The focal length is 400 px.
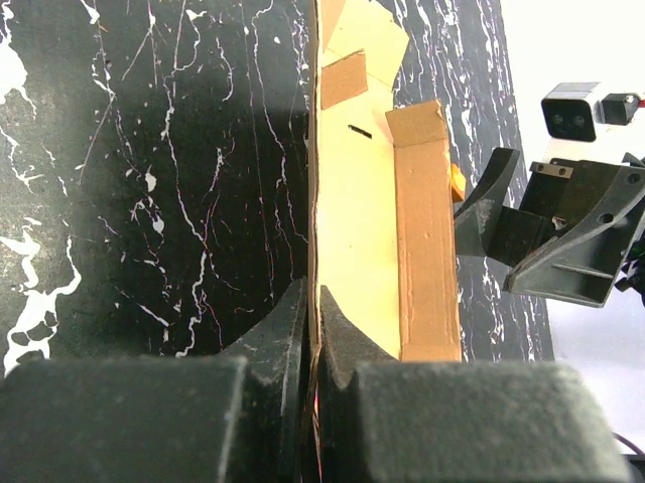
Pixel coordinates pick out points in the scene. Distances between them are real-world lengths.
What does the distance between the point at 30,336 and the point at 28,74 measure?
0.108 metres

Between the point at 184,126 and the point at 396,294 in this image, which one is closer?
the point at 184,126

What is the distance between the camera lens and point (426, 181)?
32.3 cm

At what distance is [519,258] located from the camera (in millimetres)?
338

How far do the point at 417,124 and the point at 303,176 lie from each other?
113 mm

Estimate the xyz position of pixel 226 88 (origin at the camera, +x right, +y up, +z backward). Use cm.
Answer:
(-5.4, 9.4, -23.7)

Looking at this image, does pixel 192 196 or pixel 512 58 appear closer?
pixel 192 196

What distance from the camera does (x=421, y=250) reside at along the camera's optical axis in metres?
0.318

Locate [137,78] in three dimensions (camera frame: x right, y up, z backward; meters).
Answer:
(-0.090, 0.084, -0.198)

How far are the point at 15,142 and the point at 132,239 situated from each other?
60mm

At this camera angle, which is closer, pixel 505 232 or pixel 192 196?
pixel 192 196

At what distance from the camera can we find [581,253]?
27.6 centimetres

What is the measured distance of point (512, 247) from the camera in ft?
1.132

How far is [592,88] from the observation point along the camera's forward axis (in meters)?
0.295

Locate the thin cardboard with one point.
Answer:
(368, 222)

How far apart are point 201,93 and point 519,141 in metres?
0.614

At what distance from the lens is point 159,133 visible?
203mm

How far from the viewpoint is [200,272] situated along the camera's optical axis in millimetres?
210
